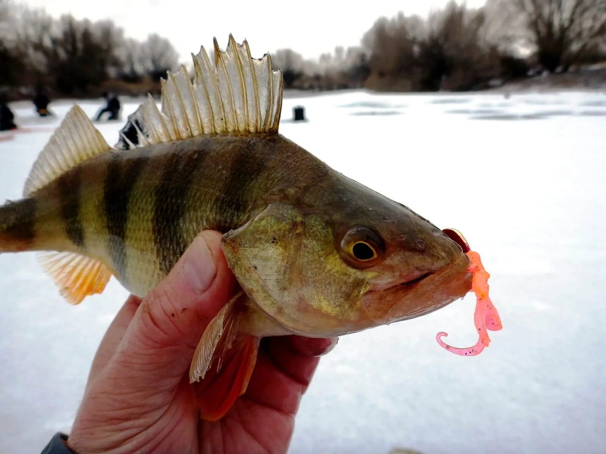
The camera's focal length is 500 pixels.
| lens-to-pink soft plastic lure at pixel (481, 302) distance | 6.4 inches |
